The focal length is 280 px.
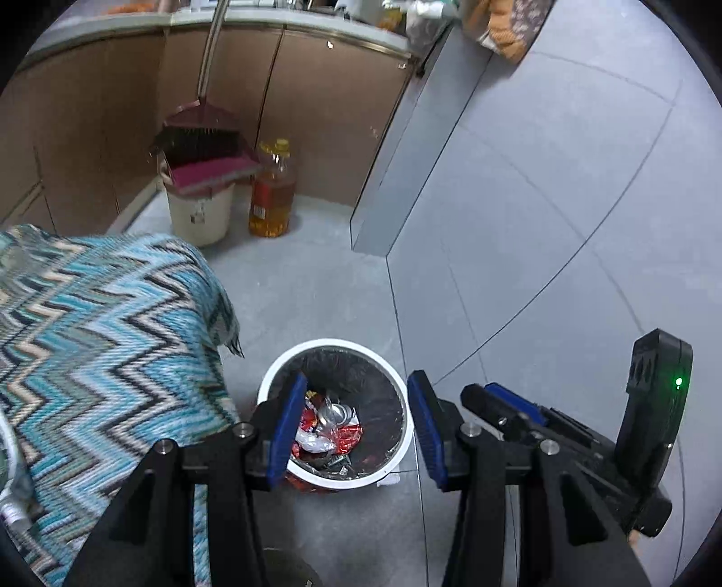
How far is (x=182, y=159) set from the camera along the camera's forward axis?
0.591m

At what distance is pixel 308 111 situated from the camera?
782mm

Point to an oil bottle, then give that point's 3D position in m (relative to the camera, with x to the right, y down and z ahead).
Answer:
[271, 199], at (-0.287, -0.349, 0.850)

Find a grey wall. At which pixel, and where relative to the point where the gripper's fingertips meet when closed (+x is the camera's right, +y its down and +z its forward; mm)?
[542, 226], offset (318, -168, 256)

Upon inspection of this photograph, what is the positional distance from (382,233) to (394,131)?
1.252 feet

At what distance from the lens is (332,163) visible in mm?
963

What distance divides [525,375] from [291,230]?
3.029 feet

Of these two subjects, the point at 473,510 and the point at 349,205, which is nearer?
the point at 473,510

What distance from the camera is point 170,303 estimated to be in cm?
19.0

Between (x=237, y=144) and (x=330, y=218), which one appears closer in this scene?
(x=237, y=144)

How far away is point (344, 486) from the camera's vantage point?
12.70 inches

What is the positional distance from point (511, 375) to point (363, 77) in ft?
3.112

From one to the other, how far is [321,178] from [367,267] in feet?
1.313

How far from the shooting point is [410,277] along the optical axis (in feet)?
2.855

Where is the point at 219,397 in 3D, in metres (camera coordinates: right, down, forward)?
(-0.121, 0.082, 0.212)

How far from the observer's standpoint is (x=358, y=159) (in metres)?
0.957

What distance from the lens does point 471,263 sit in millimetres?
578

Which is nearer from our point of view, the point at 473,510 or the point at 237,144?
the point at 473,510

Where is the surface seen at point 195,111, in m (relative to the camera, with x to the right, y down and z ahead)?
(-0.440, -0.522, 0.519)

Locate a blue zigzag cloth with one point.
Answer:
(104, 339)
